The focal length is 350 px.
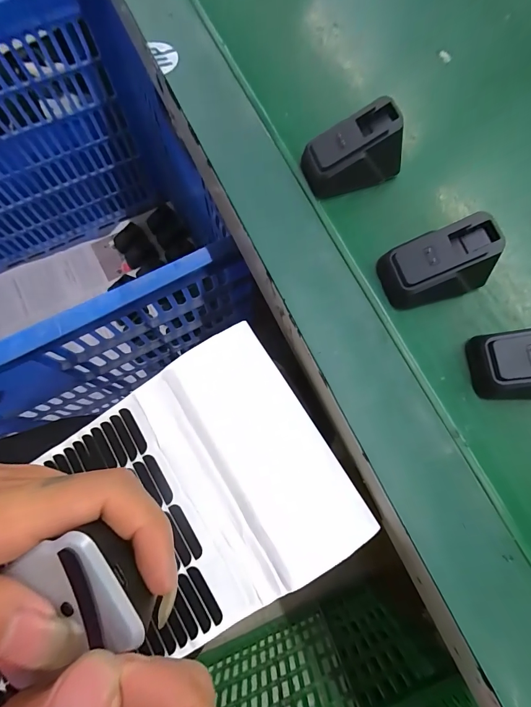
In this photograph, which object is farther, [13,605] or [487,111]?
[487,111]

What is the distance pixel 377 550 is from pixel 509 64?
132.6 centimetres

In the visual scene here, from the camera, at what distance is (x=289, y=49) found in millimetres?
1087

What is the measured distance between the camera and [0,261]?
76.7 centimetres

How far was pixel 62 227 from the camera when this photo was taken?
2.525 ft

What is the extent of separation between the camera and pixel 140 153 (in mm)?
693

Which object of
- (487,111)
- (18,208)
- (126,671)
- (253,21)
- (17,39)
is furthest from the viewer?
(487,111)

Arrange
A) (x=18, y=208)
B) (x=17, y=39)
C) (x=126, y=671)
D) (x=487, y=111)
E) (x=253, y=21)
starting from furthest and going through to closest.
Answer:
(x=487, y=111) → (x=253, y=21) → (x=18, y=208) → (x=17, y=39) → (x=126, y=671)

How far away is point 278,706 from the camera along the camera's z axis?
21.64 inches

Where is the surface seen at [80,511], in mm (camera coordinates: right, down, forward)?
(-64, 55, 120)

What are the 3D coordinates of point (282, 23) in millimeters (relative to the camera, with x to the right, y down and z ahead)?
(48, -940, 985)

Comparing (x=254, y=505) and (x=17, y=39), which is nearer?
(x=254, y=505)

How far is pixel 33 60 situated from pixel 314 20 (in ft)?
2.811

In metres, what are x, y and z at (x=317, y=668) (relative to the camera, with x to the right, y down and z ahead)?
(0.090, 0.550, 0.605)

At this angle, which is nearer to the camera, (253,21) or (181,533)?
(181,533)

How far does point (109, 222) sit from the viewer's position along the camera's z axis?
0.811 m

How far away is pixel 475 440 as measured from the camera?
8.63 inches

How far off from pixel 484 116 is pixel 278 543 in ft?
4.649

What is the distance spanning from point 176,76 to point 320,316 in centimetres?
23.6

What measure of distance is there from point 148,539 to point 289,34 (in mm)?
1359

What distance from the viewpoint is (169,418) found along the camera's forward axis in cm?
24.9

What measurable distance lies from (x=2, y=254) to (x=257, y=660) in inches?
39.18

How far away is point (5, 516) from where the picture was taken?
11.4 cm
